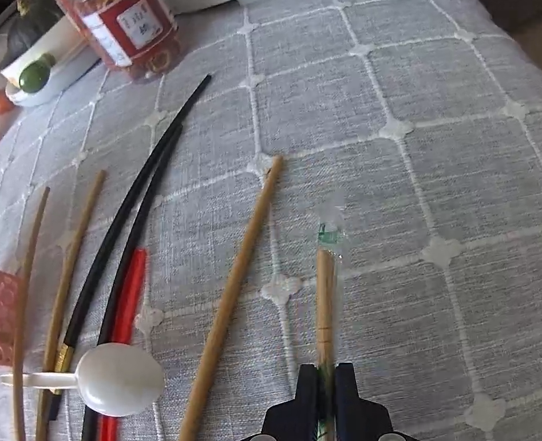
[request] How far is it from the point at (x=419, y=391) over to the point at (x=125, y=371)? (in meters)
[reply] Around 0.126 meters.
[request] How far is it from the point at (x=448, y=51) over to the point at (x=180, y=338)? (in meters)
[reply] Around 0.226 meters.
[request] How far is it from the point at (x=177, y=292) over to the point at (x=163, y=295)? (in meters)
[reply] Around 0.008 meters.
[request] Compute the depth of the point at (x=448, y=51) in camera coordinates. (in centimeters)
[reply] Around 18.5 centimeters.
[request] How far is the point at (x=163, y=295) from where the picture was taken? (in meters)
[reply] Around 0.172 meters.
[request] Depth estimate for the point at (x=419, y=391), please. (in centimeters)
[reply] Around 11.5 centimeters.
